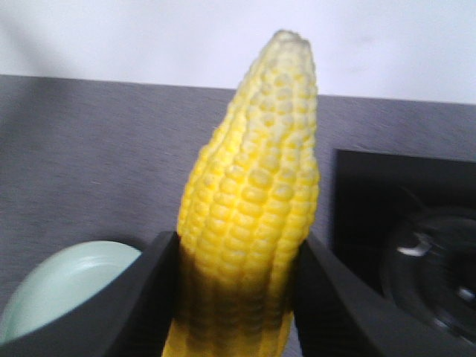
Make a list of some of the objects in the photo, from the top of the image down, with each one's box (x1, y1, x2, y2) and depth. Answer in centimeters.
black gas stove: [332, 150, 476, 344], 43.7 cm
light green plate: [0, 241, 141, 344], 45.7 cm

